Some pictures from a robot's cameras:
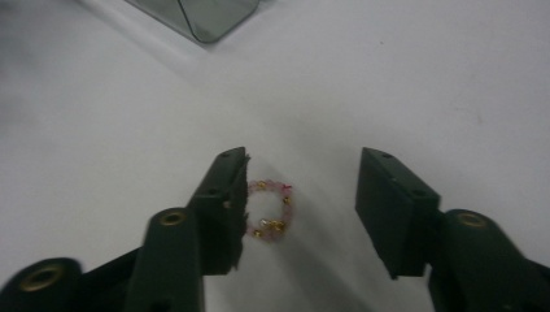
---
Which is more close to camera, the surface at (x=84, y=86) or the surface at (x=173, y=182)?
surface at (x=173, y=182)
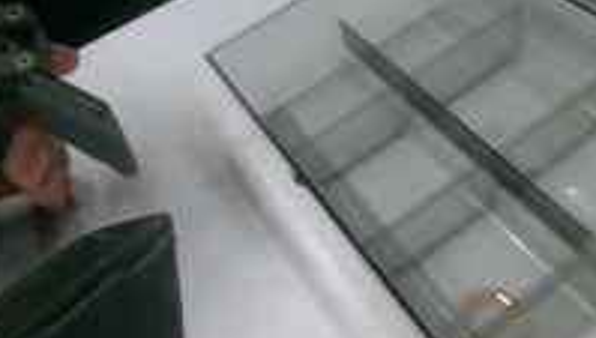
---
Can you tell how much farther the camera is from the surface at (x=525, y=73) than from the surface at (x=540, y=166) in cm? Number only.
3.9
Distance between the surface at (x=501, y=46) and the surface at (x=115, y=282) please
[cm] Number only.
23.7
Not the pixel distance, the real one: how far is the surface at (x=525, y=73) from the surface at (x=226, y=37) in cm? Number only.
17.5
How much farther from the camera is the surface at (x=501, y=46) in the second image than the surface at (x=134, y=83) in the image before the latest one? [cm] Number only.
10.2
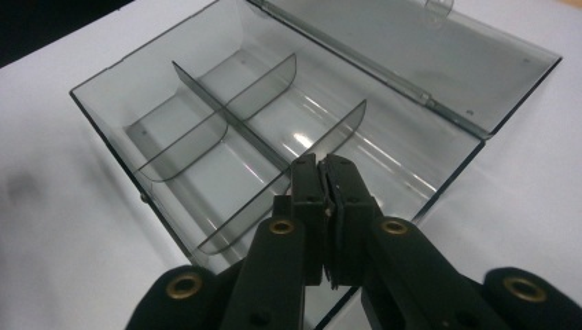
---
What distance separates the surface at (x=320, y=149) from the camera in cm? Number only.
16.8
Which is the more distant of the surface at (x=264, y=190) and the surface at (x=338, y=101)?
surface at (x=338, y=101)
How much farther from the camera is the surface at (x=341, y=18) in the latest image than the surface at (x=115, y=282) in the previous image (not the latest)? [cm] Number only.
16.7
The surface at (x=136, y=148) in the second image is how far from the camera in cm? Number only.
34.2
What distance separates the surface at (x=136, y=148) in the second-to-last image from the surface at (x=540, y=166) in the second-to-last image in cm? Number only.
20.0
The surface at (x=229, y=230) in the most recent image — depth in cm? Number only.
14.8
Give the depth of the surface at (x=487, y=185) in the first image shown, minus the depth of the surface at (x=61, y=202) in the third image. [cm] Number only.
-6.5
